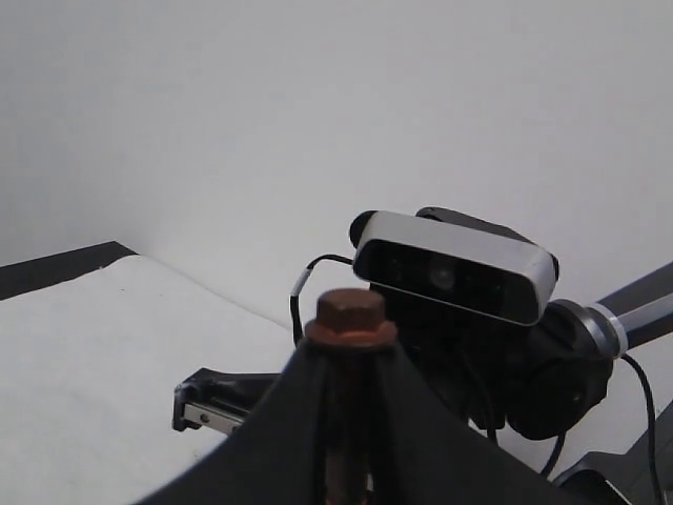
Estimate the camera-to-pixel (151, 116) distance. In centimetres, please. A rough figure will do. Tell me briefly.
The distance between the lens and pixel (151, 116) is 80 centimeters.

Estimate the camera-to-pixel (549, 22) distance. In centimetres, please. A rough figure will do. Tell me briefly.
The distance between the lens and pixel (549, 22) is 60 centimeters.

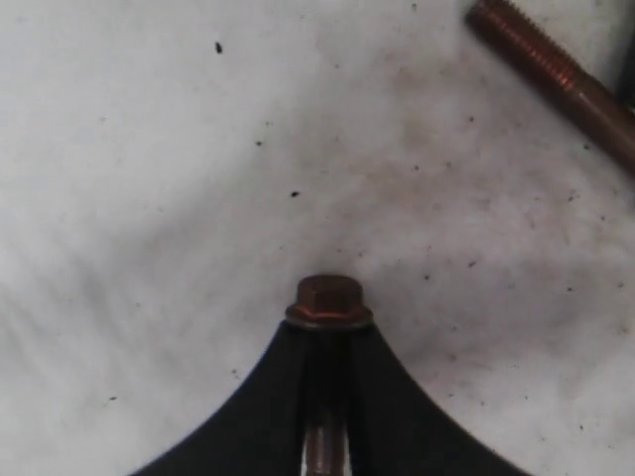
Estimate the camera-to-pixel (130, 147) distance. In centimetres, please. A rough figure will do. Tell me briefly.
The distance between the lens and pixel (130, 147) is 12 centimeters.

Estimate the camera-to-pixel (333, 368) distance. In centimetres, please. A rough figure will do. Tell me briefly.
The distance between the lens and pixel (333, 368) is 11 centimeters.

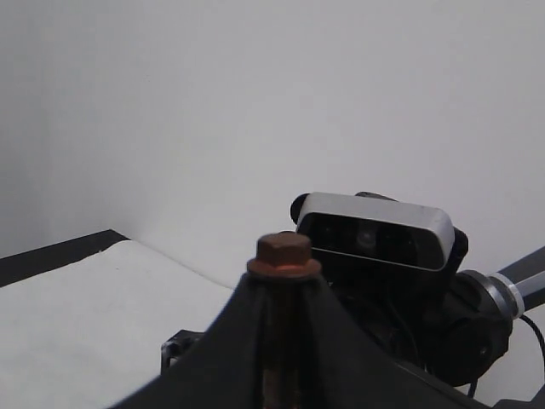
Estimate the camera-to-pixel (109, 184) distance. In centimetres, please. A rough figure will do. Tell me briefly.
The distance between the lens and pixel (109, 184) is 87 centimeters.

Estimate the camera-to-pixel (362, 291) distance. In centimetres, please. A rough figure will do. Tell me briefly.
The distance between the lens and pixel (362, 291) is 23 centimeters.

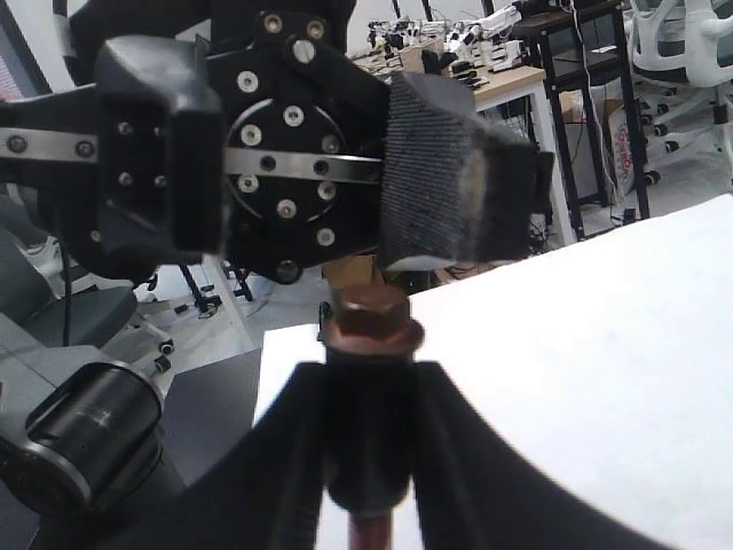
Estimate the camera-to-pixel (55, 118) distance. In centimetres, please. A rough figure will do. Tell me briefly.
The distance between the lens and pixel (55, 118) is 15 centimeters.

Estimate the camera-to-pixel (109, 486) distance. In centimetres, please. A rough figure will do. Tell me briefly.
The distance between the lens and pixel (109, 486) is 37 centimeters.

